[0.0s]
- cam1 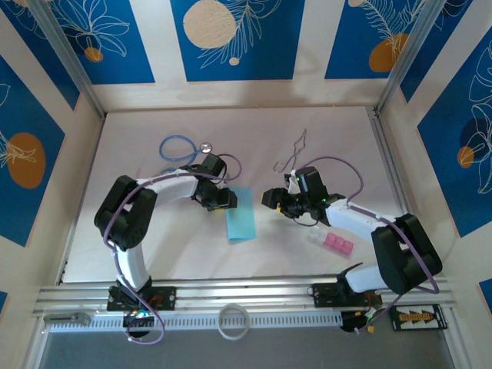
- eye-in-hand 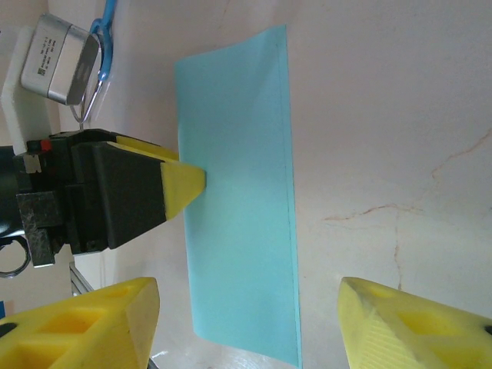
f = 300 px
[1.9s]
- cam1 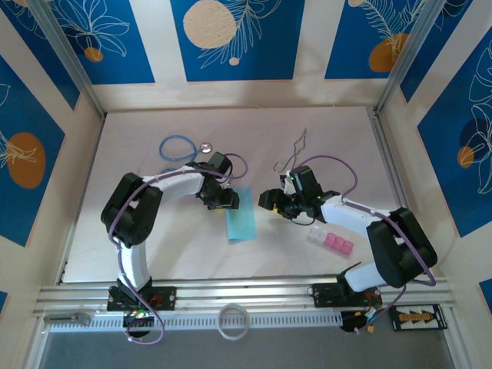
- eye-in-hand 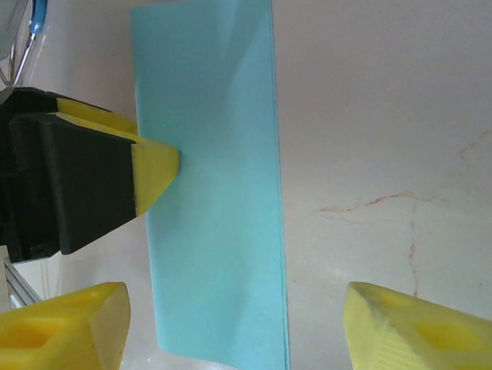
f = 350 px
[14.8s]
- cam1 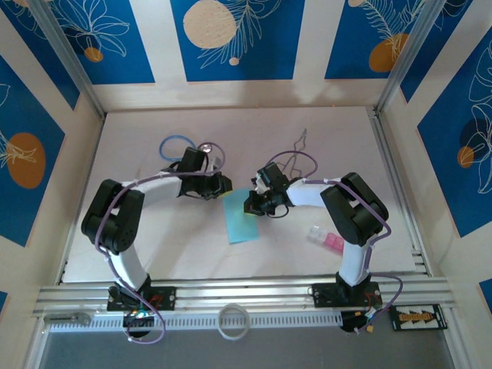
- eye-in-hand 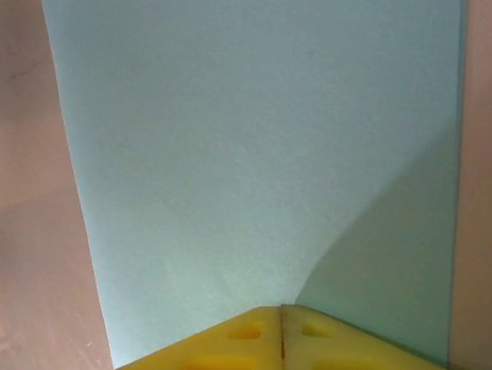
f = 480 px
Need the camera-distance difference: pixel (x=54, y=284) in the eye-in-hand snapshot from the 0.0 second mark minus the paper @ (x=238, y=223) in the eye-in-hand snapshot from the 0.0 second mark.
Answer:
46.8 cm
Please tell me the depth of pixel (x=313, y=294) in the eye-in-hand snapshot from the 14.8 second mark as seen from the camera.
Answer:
8.7 cm
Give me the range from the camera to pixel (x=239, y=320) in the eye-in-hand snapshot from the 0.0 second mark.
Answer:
21.7 cm
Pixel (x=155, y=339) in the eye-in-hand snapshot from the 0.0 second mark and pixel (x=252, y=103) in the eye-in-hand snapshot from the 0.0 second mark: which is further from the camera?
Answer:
pixel (x=155, y=339) in the eye-in-hand snapshot from the 0.0 second mark
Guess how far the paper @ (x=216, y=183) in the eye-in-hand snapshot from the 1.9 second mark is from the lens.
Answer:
18.6 cm
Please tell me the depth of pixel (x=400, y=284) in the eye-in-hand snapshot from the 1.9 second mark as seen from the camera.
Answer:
12.6 cm
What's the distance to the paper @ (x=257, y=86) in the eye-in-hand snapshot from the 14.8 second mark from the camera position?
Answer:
8.1 cm
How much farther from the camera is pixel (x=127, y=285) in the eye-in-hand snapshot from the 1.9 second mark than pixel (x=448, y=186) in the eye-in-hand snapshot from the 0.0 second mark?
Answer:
17.2 cm
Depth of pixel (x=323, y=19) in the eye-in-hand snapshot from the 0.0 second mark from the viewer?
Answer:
14.2 cm
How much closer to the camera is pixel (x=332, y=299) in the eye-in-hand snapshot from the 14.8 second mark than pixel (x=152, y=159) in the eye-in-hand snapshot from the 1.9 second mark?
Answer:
8.2 cm
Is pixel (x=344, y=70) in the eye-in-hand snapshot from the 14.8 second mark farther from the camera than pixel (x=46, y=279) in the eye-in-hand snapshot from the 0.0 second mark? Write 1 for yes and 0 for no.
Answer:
0
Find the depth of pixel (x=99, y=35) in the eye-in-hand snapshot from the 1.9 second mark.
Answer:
25.2 cm
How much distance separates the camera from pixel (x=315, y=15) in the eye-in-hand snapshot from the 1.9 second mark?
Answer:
13.0 cm
